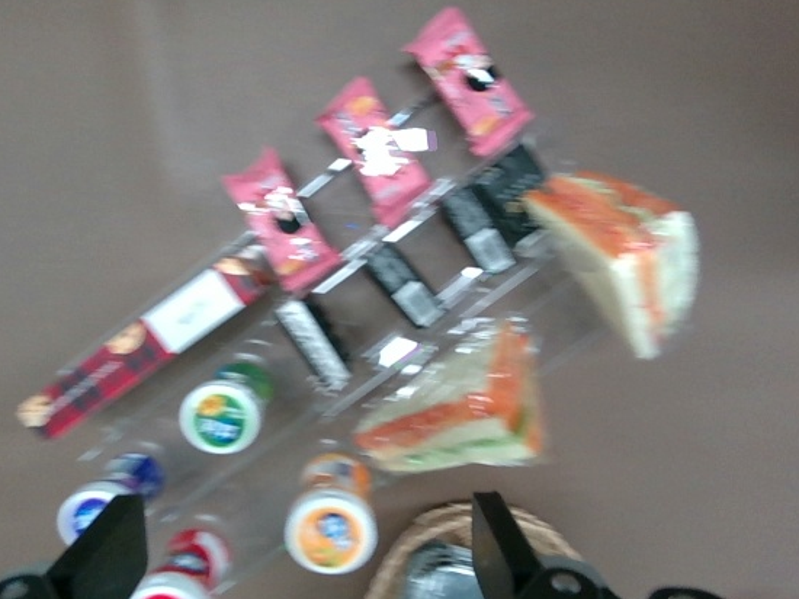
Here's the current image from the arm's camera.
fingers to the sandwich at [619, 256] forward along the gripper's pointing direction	17.4 cm
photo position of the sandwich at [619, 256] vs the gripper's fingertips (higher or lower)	higher
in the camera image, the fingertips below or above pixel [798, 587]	above
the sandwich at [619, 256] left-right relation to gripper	right
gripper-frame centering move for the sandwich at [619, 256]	right: 16.4 cm; up: 6.0 cm
